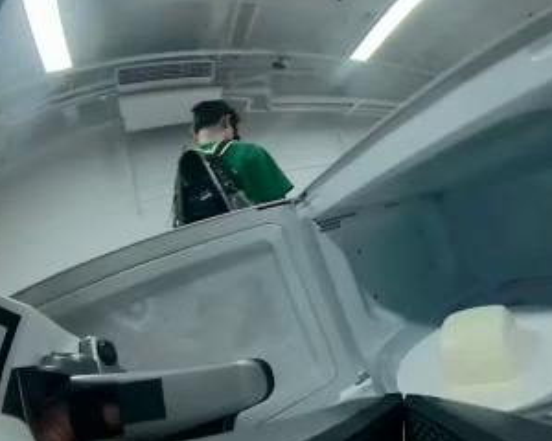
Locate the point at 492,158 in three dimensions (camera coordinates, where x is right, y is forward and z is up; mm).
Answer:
(275, 291, 95)

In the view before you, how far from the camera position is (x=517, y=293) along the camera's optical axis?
9.73 inches

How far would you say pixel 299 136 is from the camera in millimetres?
3736

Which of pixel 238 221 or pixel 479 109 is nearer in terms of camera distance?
pixel 479 109

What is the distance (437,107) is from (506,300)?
0.261 metres

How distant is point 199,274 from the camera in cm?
30.0

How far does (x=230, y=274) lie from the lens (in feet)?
1.008

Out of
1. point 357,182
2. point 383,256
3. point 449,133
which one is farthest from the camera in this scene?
point 383,256

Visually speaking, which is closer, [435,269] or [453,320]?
[453,320]

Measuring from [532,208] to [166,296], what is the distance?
1.496 feet

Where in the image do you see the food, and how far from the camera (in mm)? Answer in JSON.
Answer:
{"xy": [481, 350], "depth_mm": 131}

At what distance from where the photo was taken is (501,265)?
318 mm

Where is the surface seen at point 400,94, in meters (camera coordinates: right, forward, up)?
(1.826, 4.072, 2.118)

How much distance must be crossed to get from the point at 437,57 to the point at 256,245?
523.1cm

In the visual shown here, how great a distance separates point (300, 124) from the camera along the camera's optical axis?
3795 millimetres

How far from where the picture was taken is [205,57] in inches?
110.79

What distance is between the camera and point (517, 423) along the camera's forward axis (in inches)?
1.78

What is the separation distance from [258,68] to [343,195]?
11.522 ft
